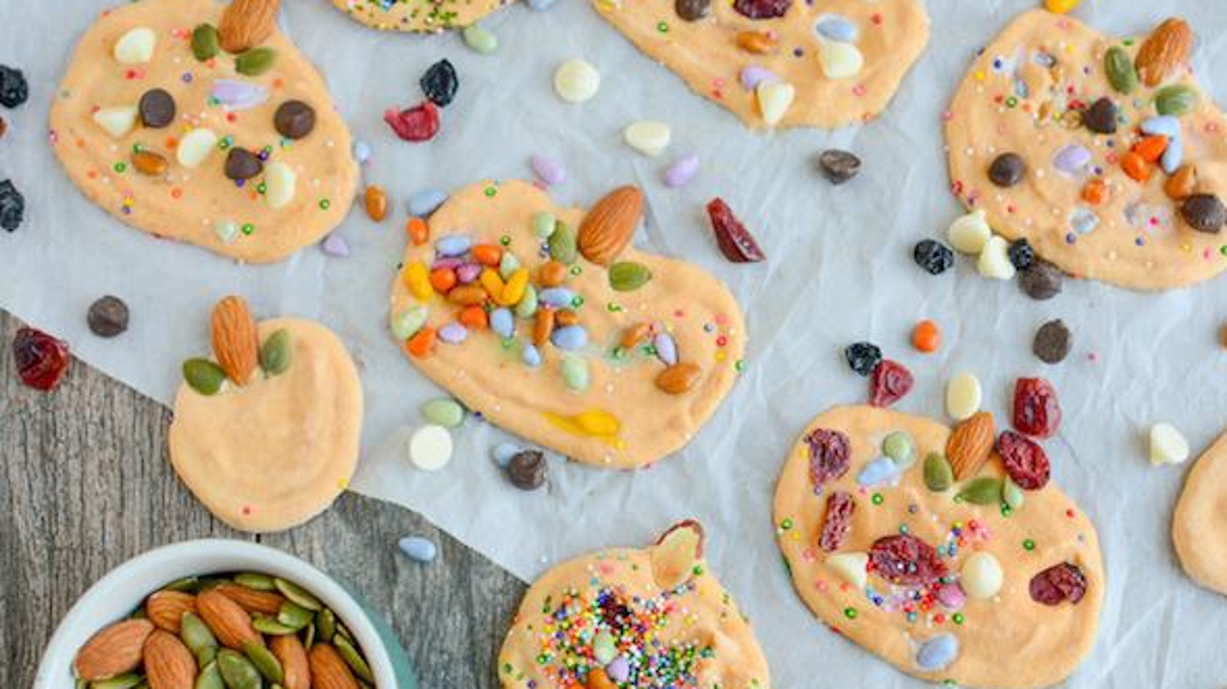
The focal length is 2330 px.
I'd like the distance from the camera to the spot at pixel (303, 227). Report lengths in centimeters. Roughly 57.2cm from the viewpoint.
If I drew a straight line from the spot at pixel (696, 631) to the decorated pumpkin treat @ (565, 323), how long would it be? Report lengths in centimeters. 8.2cm
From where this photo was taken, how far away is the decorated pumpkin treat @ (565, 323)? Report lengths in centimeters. 56.9cm, roughly.
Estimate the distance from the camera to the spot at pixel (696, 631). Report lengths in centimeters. It's 55.8cm away.
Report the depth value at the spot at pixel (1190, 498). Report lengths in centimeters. The depth is 56.6cm.
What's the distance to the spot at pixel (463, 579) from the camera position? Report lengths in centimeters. It's roughly 56.8cm from the lens.
